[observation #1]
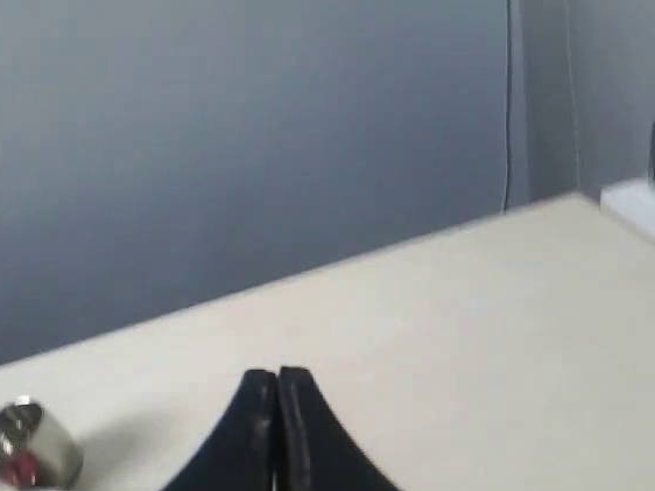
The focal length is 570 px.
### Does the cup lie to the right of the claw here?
No

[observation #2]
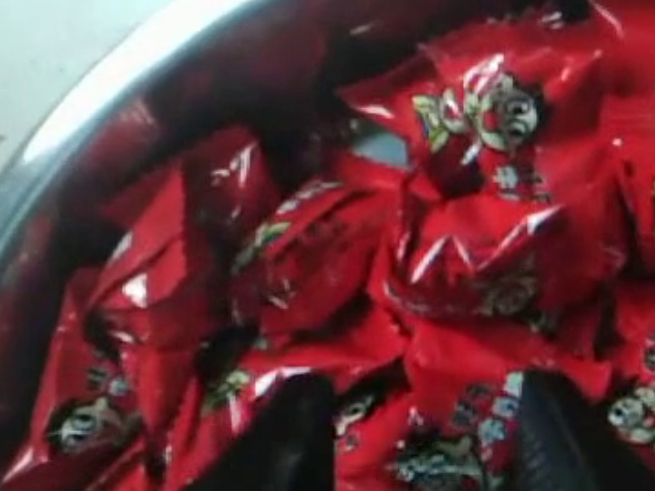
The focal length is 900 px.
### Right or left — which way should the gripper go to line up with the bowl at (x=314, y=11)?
Left

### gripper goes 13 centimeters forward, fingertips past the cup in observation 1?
No

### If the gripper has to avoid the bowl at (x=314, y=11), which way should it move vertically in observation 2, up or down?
Down

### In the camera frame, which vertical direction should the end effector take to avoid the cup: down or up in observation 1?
Up

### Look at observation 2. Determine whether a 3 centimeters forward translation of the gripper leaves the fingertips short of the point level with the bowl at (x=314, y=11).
Yes

